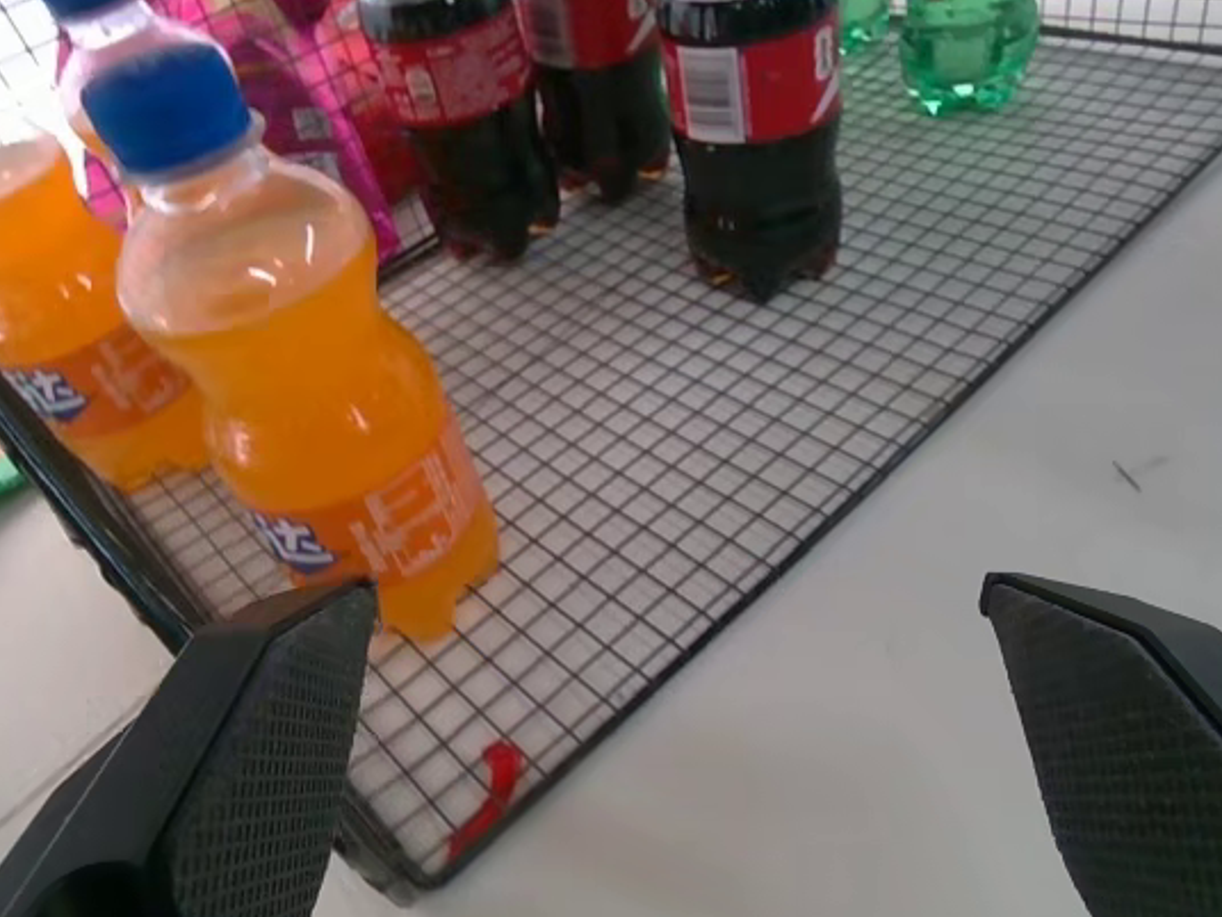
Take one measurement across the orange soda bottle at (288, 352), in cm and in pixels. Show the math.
Actual size ≈ 16.0 cm
Opposite edges: (139, 54), (431, 637)
Size in the image = √((431 − 139)² + (637 − 54)²) = 652 px
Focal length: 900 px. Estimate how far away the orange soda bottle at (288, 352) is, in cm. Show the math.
Depth = focal length × actual size / size in the image = 900 × 16.0 / 652 = 22.1 cm
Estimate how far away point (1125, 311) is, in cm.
30.1
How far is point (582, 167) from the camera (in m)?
0.41
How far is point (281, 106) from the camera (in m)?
0.39
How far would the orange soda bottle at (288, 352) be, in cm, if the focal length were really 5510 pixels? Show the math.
Depth = focal length × actual size / size in the image = 5510 × 16.0 / 652 = 135.2 cm
